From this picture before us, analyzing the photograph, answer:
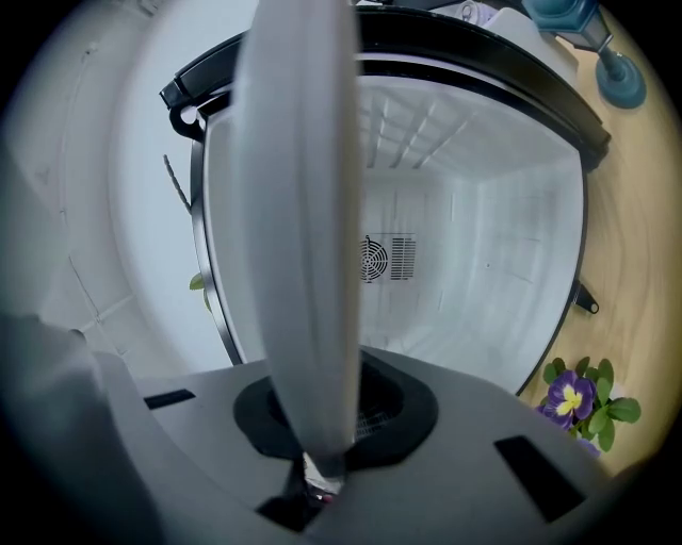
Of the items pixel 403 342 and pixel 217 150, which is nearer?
pixel 217 150

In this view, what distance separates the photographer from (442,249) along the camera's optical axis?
30.3 cm

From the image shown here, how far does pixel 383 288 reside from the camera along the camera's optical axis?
0.339 meters

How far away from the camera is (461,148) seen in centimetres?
14.6

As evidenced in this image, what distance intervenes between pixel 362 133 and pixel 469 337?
1.704 feet

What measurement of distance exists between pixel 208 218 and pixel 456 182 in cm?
39.7

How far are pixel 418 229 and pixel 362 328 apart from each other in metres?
0.257

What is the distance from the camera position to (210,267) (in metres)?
0.128

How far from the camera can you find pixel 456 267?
0.310m

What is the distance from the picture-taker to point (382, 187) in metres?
0.280

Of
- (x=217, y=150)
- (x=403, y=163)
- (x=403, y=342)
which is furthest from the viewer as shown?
(x=403, y=342)

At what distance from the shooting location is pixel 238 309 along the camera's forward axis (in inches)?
5.91

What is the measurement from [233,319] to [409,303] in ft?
1.095

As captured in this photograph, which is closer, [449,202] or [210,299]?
[210,299]

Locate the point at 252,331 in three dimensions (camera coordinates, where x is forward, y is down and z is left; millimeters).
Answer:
(167, 73, 105)

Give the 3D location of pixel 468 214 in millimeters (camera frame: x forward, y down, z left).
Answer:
(274, -113, -262)

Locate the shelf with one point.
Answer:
[304,214]

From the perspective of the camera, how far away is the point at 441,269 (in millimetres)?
316
